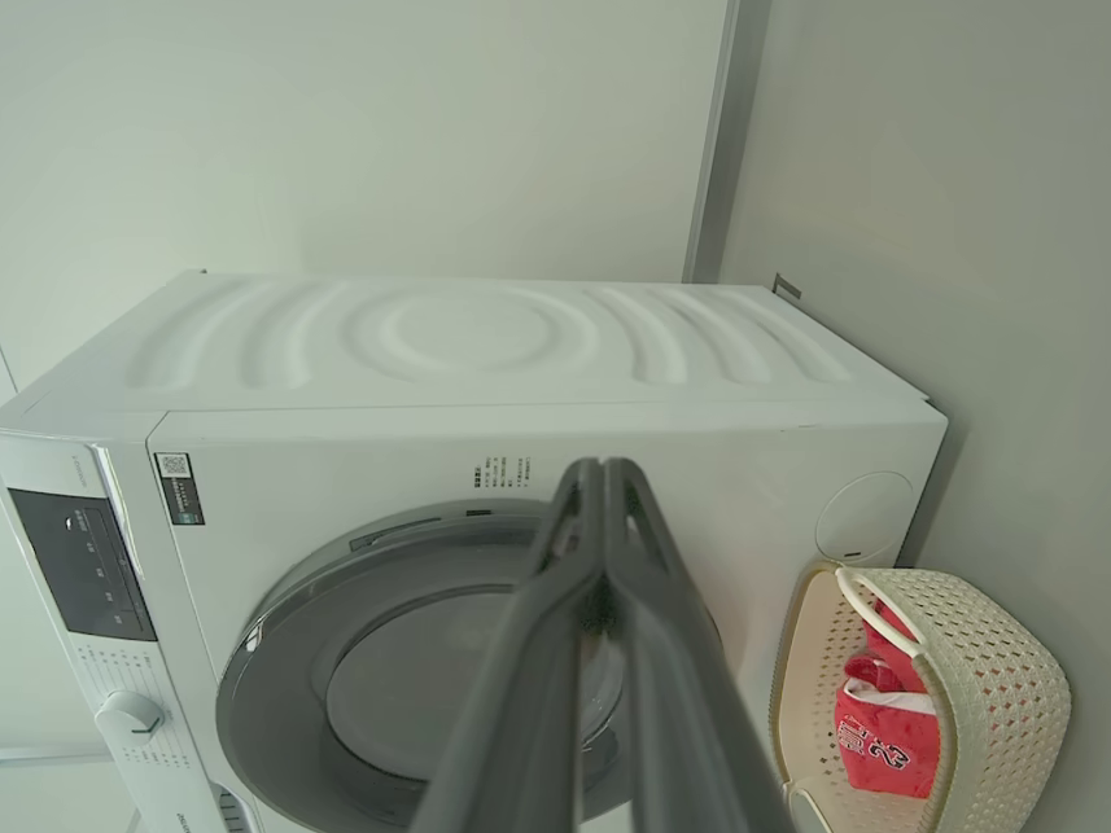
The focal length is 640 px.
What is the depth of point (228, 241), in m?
0.851
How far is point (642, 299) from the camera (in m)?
0.716
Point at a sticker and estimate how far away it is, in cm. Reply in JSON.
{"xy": [174, 468], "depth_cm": 43.8}
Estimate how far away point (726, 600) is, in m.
0.582
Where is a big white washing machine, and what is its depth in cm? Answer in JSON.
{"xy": [278, 464], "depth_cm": 45.1}
